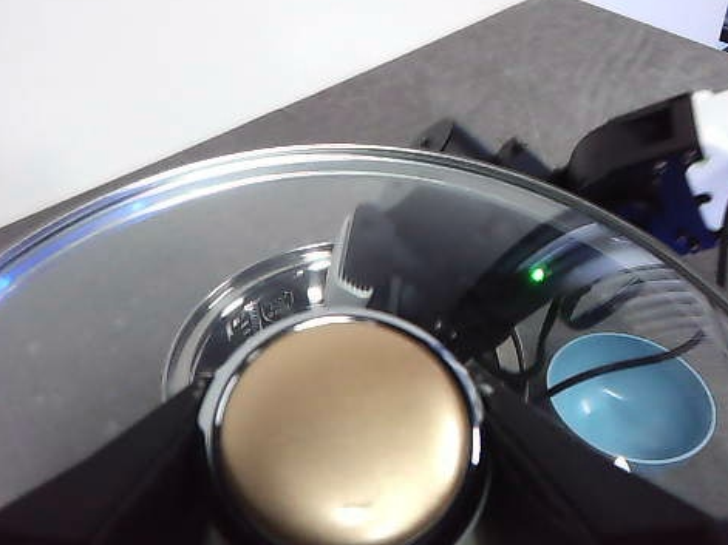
Depth reading at pixel x=507, y=111? Roughly is fine.
0.93 m

Is it pixel x=572, y=62 or pixel x=261, y=206 that's closer to the camera?
pixel x=261, y=206

Checking: how far is pixel x=656, y=275 from my camera right now? Roughly is fine.
0.18 m

Give me the depth of pixel x=537, y=460. Roughly is fine.
0.10 m

